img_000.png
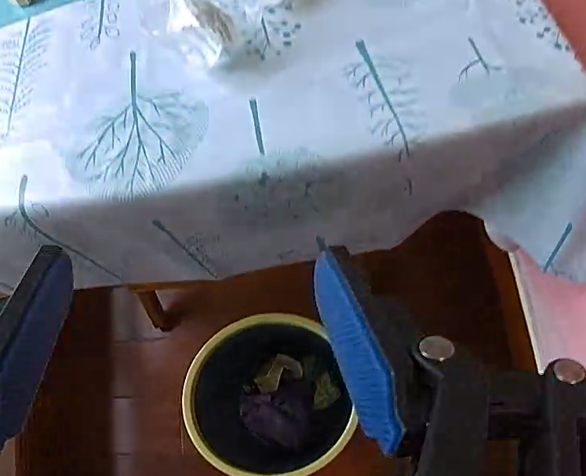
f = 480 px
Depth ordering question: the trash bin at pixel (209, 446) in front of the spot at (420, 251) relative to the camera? Yes.
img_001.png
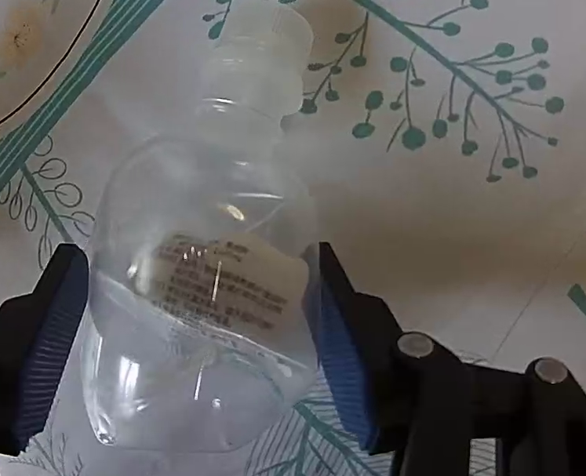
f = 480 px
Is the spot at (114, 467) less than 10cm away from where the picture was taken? No.
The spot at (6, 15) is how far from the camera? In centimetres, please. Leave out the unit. 18.2
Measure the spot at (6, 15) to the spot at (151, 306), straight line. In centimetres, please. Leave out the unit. 17.6
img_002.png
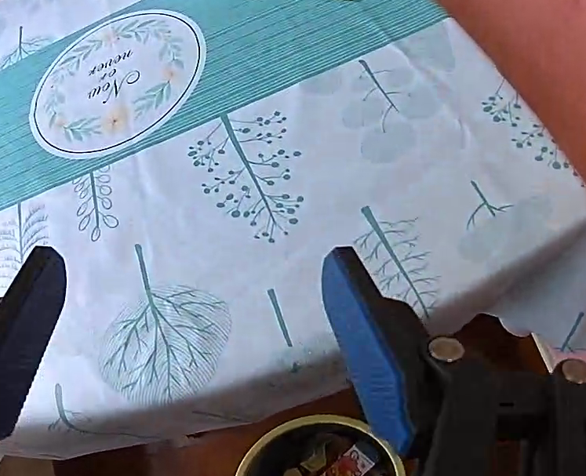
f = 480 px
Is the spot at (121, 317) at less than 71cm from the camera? Yes.
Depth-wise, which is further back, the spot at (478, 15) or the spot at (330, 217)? spot at (478, 15)
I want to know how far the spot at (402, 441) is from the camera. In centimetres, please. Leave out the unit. 7.7
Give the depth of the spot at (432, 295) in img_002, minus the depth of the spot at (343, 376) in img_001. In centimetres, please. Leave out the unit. 24.4
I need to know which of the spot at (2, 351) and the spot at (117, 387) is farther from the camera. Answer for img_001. spot at (117, 387)
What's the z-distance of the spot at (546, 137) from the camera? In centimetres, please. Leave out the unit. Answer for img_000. 32.1
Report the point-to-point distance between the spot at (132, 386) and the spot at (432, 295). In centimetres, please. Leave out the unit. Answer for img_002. 22.5
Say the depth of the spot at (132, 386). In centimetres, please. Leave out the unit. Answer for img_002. 34.1
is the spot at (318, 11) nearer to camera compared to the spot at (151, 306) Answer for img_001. No.
